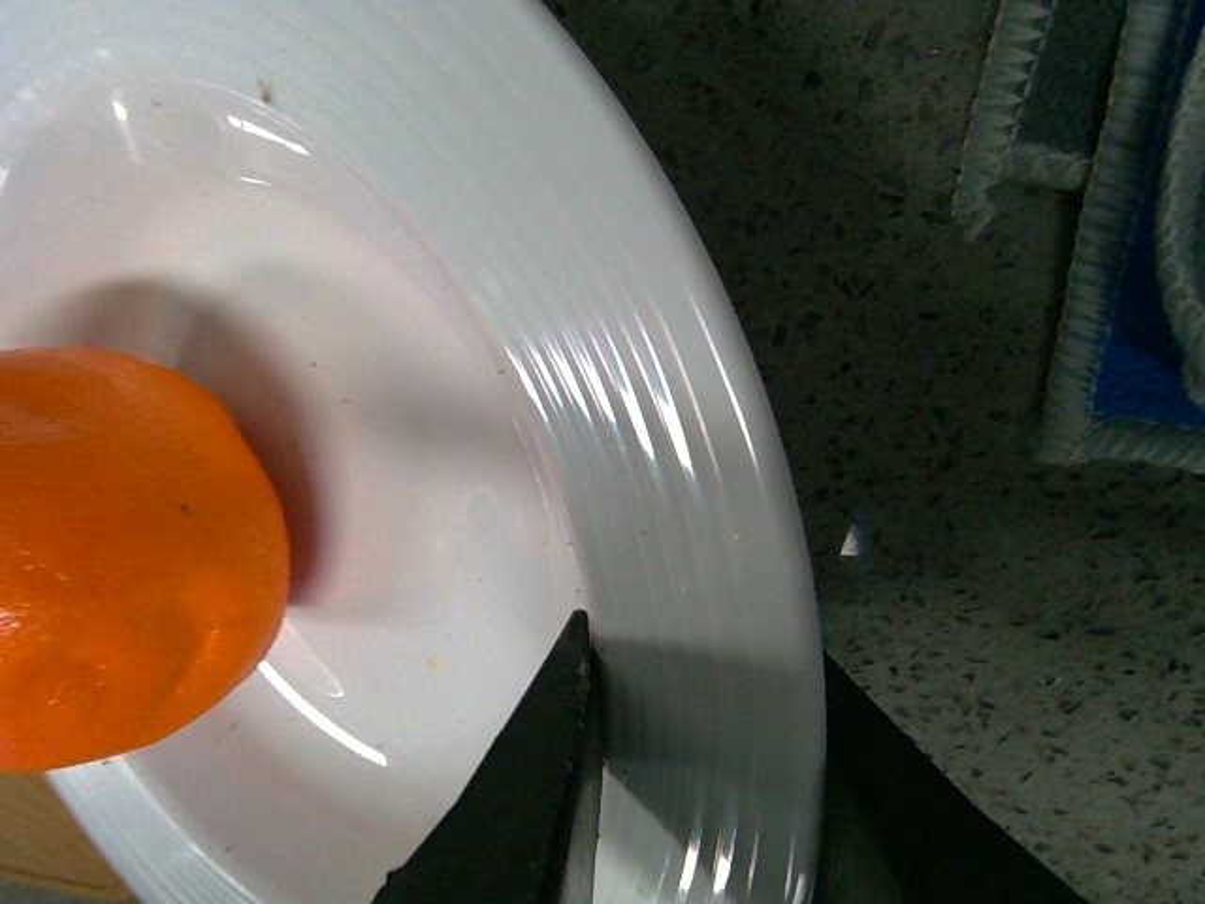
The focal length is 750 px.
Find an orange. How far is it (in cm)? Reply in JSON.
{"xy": [144, 541], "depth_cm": 10.8}
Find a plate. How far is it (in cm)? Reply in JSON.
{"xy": [462, 490], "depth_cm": 12.5}
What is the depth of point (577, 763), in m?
0.072
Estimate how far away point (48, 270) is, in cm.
14.0
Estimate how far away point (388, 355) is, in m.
0.123
